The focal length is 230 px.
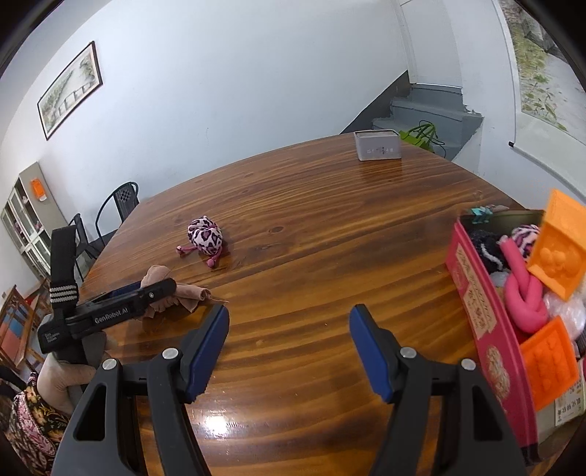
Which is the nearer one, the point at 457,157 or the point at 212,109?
the point at 457,157

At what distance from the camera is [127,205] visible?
5.500 feet

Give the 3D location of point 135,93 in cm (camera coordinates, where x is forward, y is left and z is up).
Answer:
(129.1, 137.4, 140.9)

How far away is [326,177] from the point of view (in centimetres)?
45.5

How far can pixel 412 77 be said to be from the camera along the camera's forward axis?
1356 millimetres

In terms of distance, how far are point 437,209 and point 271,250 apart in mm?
259

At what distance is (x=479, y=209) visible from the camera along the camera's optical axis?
0.17 meters

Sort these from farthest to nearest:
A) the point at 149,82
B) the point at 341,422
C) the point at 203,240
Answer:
the point at 149,82 → the point at 203,240 → the point at 341,422

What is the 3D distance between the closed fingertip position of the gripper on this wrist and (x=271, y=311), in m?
0.10

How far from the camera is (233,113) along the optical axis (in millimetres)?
1592

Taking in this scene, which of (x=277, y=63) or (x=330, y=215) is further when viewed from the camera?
(x=277, y=63)

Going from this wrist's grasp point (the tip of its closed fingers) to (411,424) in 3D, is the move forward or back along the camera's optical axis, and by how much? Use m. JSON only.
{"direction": "back", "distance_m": 0.090}

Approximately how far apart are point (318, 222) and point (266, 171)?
1.034 feet

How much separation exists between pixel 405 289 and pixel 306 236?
15.6 centimetres

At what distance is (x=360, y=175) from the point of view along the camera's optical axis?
0.43 meters

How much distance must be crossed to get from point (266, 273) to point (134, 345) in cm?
20.6

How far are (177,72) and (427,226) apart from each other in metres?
2.09

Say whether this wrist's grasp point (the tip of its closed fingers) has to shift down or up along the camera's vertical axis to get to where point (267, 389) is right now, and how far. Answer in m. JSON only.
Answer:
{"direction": "down", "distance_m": 0.080}

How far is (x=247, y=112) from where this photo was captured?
5.257 feet

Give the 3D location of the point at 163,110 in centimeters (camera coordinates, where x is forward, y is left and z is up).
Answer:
(146.4, 109.5, 122.5)

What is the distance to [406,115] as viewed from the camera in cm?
141.1

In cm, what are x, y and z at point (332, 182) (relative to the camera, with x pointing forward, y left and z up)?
(42.9, -8.8, 13.4)

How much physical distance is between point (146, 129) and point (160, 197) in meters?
1.49

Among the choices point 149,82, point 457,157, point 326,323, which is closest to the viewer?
point 326,323

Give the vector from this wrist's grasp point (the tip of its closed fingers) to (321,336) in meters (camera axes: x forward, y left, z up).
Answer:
(0.063, -0.029, -0.042)

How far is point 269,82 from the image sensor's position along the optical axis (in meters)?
1.45
